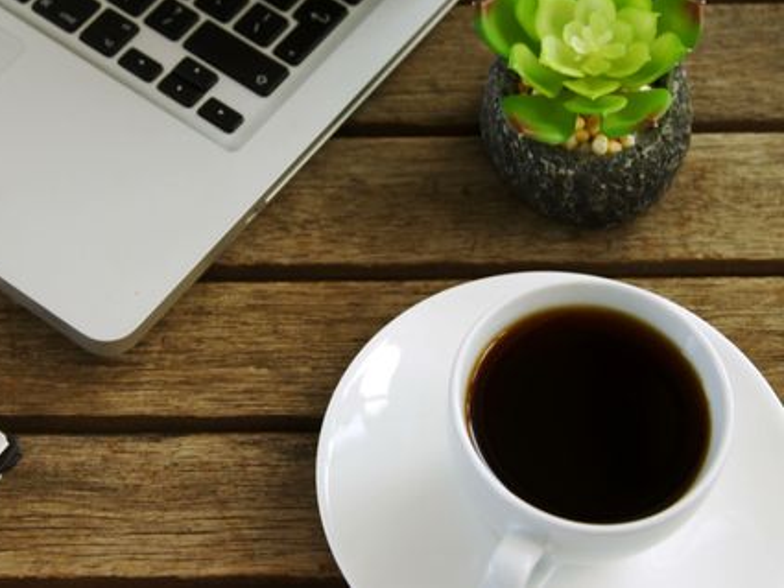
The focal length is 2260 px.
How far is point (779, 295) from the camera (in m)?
0.866
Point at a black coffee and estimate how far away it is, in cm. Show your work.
Position in the image: (589, 415)
Edge pixels: (475, 369), (703, 458)
Size in pixels = sqrt((703 - 475)^2 + (458 - 369)^2) = 245 px
Physical size: about 8.5 cm
Distance = focal length * physical size / size in pixels = 2260 * 8.5 / 245 = 78.4 cm
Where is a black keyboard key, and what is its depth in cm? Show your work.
Position in the image: (237, 59)
Edge pixels: (192, 34), (279, 83)
Size in pixels = sqrt((279 - 192)^2 + (83 - 34)^2) = 100 px
Physical size: about 3.9 cm
Distance = focal length * physical size / size in pixels = 2260 * 3.9 / 100 = 88.1 cm
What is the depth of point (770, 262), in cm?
87.5
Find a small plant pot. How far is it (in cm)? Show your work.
Position in the image: (587, 172)
Edge pixels: (489, 153), (679, 166)
Size in pixels = sqrt((679 - 489)^2 + (166 - 153)^2) = 190 px
Physical size: about 7.2 cm
Distance = focal length * physical size / size in pixels = 2260 * 7.2 / 190 = 85.6 cm
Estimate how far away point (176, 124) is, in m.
0.888
